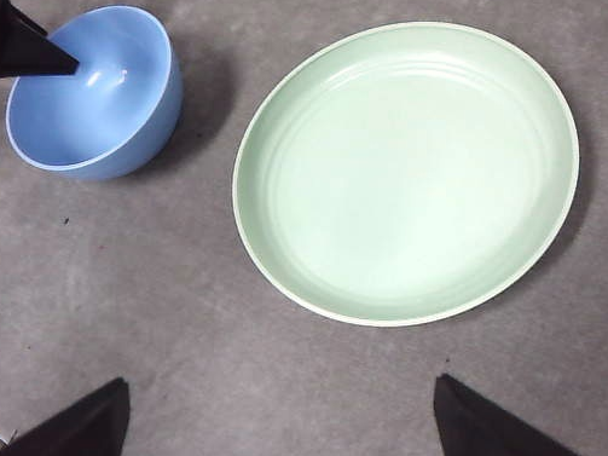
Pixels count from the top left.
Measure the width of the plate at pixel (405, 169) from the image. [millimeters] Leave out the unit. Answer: 198
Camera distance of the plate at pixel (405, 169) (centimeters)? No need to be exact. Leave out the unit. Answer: 34
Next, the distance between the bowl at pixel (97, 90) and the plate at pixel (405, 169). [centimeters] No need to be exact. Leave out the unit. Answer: 26
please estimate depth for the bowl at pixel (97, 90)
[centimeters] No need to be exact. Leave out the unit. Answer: 44
